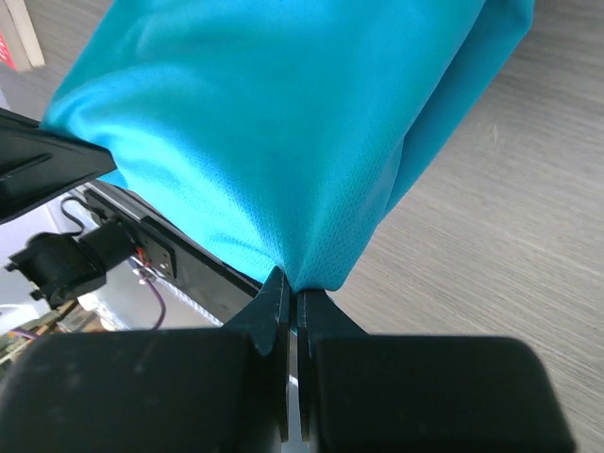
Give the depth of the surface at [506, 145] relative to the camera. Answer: 0.197 m.
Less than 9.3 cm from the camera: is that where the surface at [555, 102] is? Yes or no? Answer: No.
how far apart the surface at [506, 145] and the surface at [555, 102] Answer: I'd say 0.030 m.
